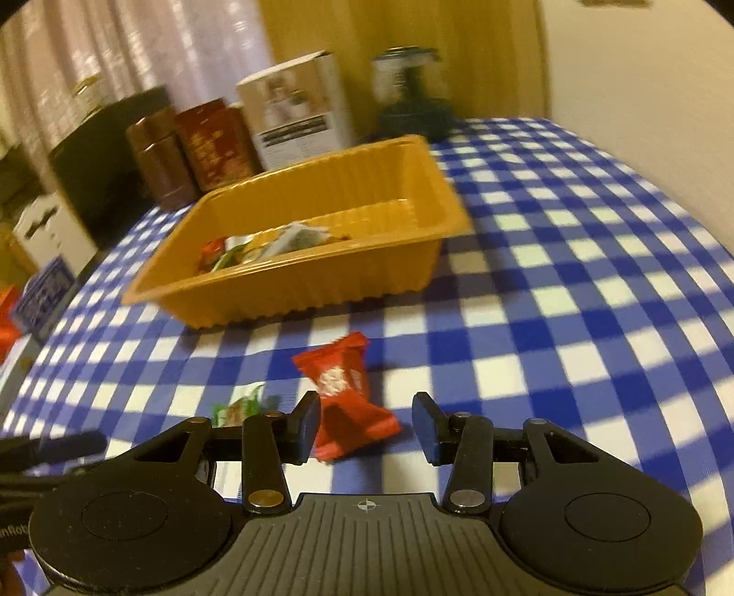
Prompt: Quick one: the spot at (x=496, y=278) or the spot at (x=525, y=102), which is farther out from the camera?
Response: the spot at (x=525, y=102)

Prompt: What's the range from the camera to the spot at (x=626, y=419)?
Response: 0.146 m

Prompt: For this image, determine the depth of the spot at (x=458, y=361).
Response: 0.206 m

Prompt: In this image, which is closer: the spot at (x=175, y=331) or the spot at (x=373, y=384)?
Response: the spot at (x=373, y=384)

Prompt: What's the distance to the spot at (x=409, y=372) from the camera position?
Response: 0.208 m

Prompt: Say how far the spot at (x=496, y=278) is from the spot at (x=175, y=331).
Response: 0.291 m

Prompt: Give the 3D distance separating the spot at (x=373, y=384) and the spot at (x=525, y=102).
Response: 0.650 m

